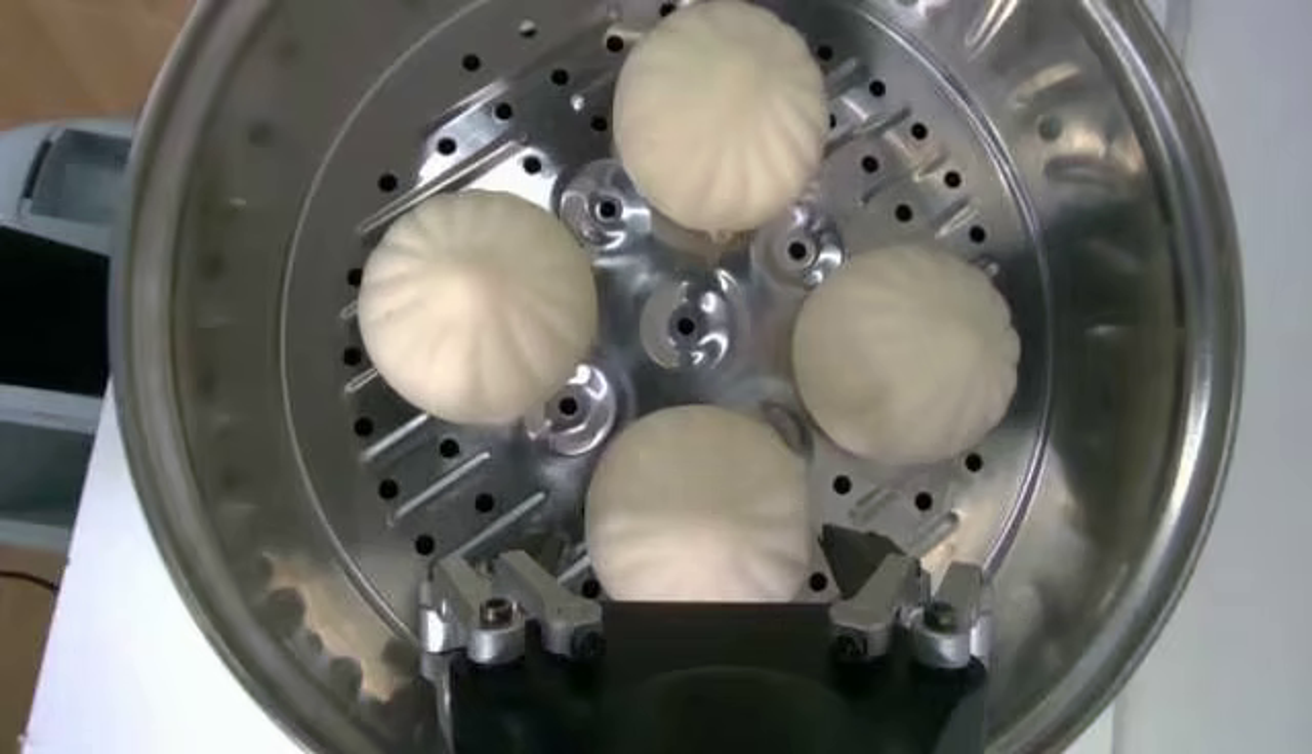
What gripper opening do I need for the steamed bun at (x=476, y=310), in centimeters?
approximately 7.2cm
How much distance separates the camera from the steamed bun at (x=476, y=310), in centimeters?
approximately 19.1cm
